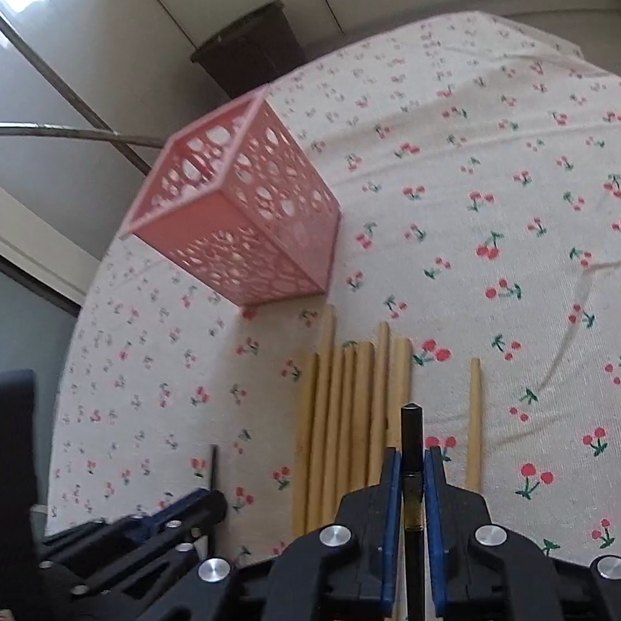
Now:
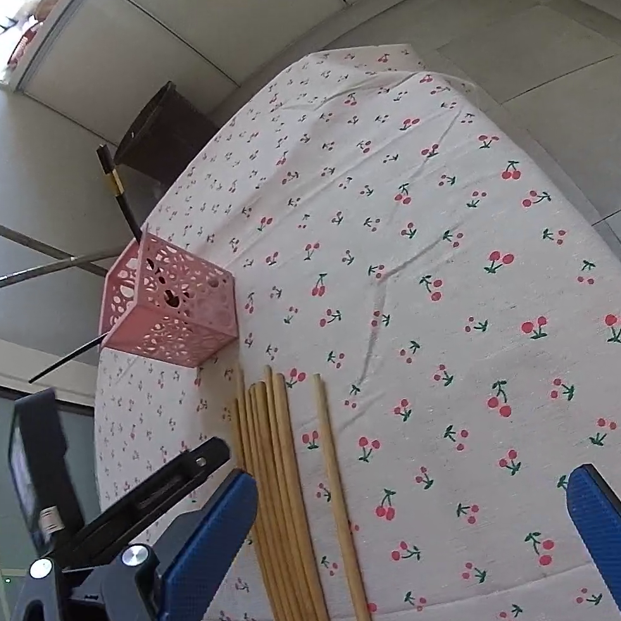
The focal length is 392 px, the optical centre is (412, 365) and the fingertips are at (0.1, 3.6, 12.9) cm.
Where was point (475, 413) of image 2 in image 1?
out of view
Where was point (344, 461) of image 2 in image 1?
[492, 489]
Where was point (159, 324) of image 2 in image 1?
[230, 232]
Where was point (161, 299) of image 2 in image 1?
[251, 195]
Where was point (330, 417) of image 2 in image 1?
[484, 423]
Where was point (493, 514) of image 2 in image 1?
out of view
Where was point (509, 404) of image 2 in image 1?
out of view
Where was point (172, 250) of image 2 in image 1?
[282, 137]
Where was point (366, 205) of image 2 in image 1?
[565, 179]
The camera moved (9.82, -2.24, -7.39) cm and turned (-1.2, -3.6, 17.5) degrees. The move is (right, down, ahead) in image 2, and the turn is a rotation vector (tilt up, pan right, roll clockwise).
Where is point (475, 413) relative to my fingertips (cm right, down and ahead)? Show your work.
In image 1: out of view, so can't triangulate
Depth by eye ~ 20.1 cm
Right of the camera = (x - centre x) * depth / focal length = (475 - 412) * 20.1 / 392 = 3.2 cm
Down from the camera = (y - centre y) * depth / focal length = (413 - 365) * 20.1 / 392 = 2.5 cm
From the fingertips = (right, down, depth) - fingertips = (3.2, 2.5, 20.1) - (0.1, 3.6, 12.9) = (3.1, -1.1, 7.2) cm
Between the fingers? no
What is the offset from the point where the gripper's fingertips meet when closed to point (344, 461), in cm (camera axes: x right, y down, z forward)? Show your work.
In image 1: (492, 489)
Lens distortion: small
Without the rotation = (492, 489) rotated by (1.2, 3.6, -17.5) degrees = (550, 448)
Disparity in x = 550 - 344 = 206 px
Pixels from centre = 550 - 412 = 138 px
Depth = (focal length * move right - pixels from centre * move ahead) / disparity = (392 * 9.82 - 138 * (-7.39)) / 206 = (3849.44 - (-1019.82)) / 206 = 4869.26 / 206 = 23.6 cm
Right of the camera ~ -4.2 cm
Down from the camera ~ 6.0 cm
From the fingertips = (right, down, depth) - fingertips = (-4.2, 6.0, 23.6) - (0.1, 3.6, 12.9) = (-4.3, 2.4, 10.7) cm
Between the fingers? no
